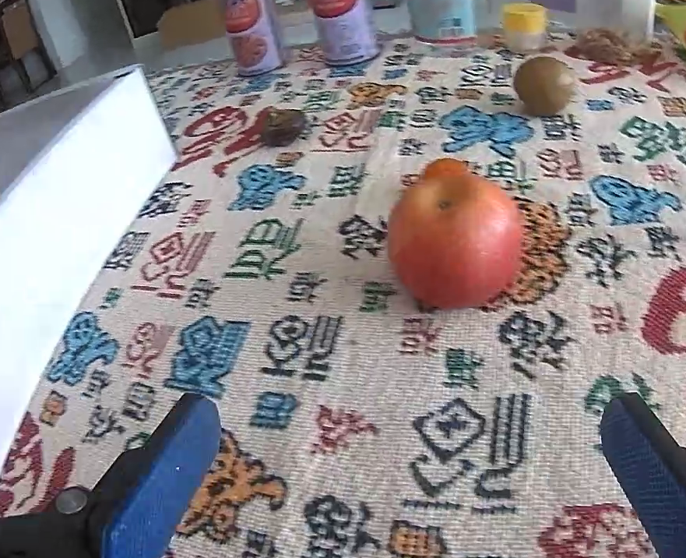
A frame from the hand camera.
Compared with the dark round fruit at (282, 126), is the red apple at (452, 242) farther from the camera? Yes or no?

No

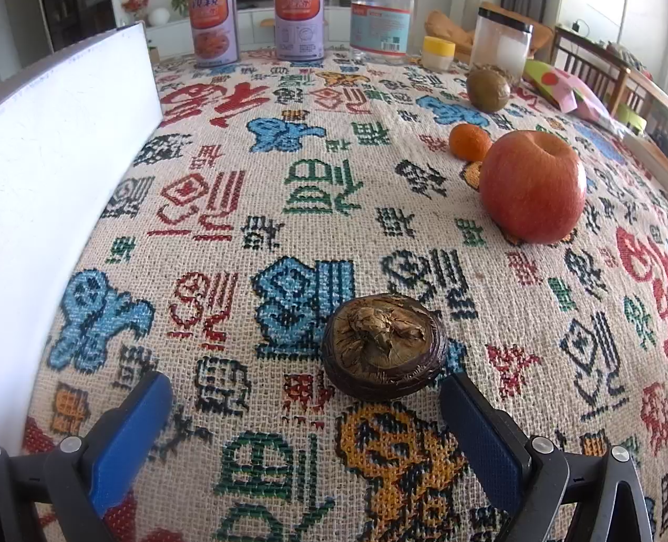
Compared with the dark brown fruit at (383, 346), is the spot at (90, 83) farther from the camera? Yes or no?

Yes

